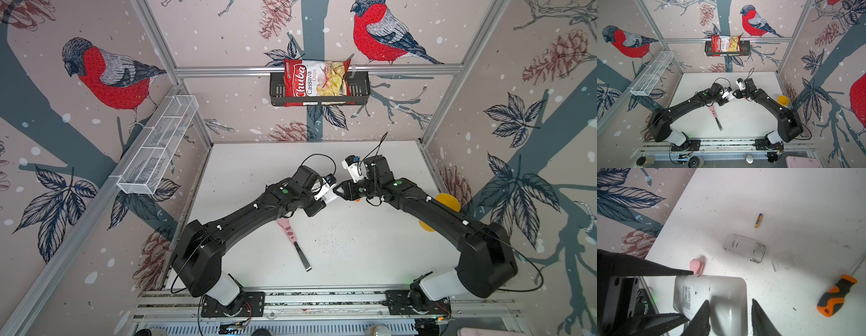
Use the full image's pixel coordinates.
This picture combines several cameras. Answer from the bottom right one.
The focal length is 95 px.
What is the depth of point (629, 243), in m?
0.525
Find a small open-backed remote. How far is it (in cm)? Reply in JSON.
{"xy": [743, 247], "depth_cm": 27.0}
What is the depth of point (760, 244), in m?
0.257
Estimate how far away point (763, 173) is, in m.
0.334
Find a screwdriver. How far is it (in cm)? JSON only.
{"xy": [837, 295], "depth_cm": 16.3}
